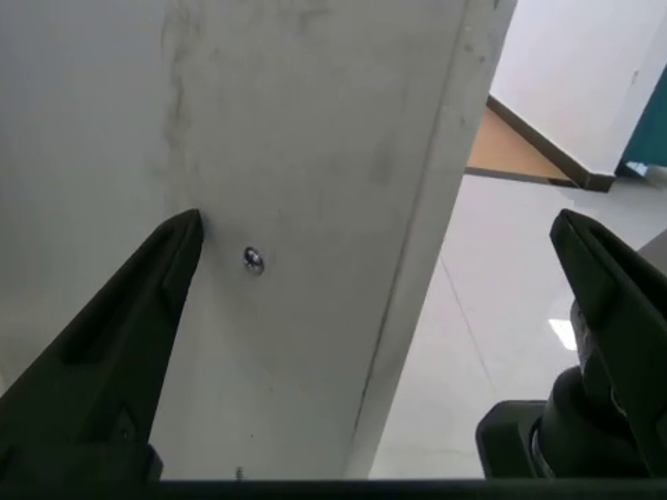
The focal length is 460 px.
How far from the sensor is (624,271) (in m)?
0.099

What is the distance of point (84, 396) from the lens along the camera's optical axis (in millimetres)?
71

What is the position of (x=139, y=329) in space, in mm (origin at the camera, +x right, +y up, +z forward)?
(-37, -15, 88)

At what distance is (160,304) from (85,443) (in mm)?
37

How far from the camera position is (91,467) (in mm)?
62

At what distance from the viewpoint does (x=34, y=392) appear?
72mm

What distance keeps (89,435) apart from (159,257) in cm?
4.6

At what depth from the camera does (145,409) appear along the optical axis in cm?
8.9

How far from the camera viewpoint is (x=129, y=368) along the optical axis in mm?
83

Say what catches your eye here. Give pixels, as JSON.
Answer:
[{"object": "swung-out cabinet door", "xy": [310, 165]}]

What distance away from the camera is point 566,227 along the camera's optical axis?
4.71 inches

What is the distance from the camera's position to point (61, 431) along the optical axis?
65 millimetres

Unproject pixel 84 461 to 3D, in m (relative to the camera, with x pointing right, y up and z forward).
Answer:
(-0.034, -0.029, 0.062)
